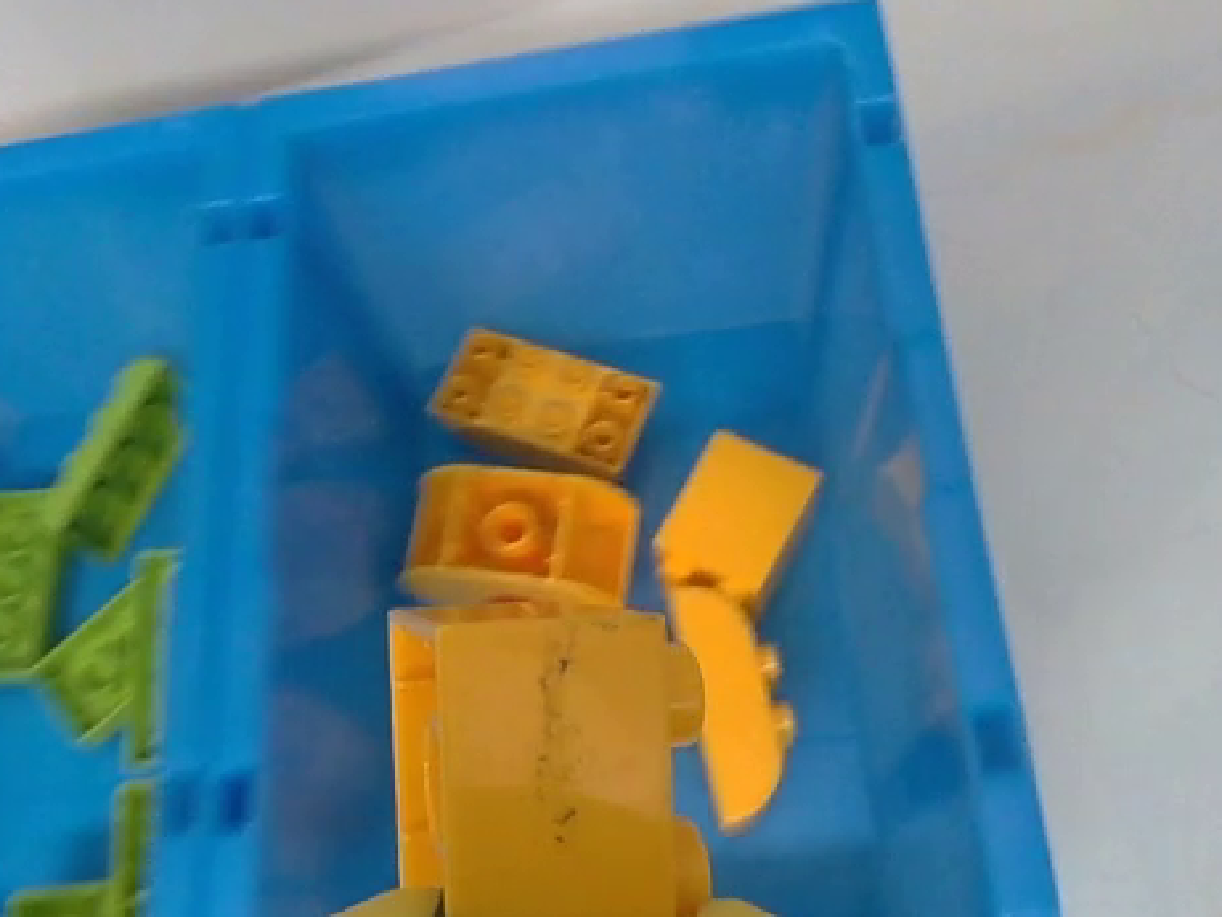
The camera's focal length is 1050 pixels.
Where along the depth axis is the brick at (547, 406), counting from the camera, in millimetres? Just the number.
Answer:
314
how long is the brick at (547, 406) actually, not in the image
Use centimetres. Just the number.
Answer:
6.4
